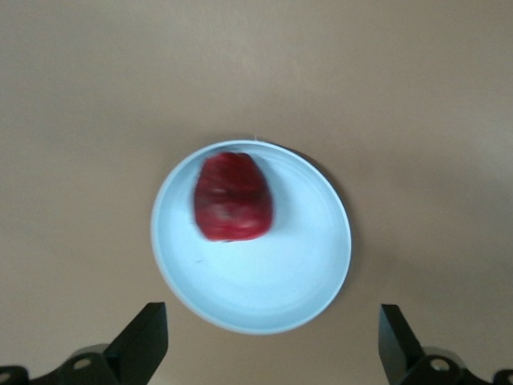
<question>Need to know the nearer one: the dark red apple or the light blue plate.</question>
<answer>The dark red apple, by the look of it.</answer>
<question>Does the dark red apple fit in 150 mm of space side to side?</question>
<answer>yes</answer>
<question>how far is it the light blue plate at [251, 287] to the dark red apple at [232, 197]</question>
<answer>It comes to 137 mm.</answer>
